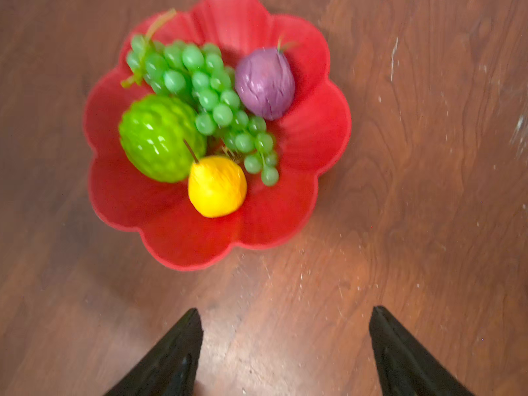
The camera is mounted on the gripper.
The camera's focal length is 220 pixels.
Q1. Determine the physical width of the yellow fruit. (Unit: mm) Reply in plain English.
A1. 52 millimeters

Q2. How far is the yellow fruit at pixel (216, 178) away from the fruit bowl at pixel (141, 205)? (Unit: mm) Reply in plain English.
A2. Around 88 millimeters, point to point.

